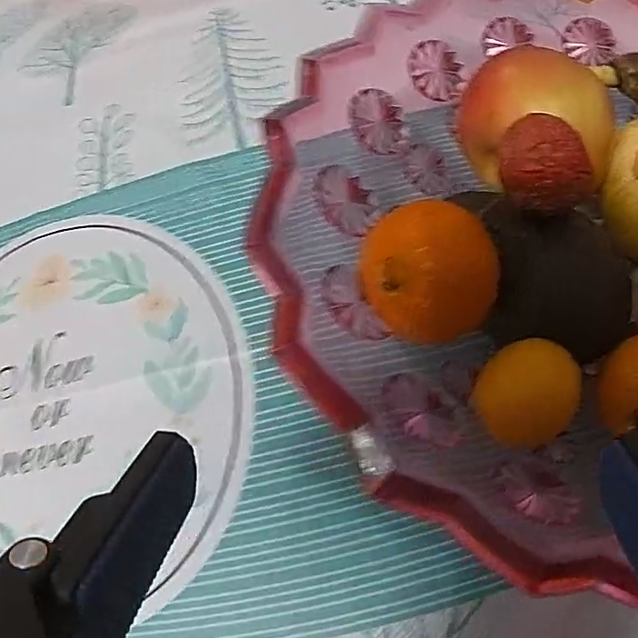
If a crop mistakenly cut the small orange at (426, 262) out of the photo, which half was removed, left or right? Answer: right
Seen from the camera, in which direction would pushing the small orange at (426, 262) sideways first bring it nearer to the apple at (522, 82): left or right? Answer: right
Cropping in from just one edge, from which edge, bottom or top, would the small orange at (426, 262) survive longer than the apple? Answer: top
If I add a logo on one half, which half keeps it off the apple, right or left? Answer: left
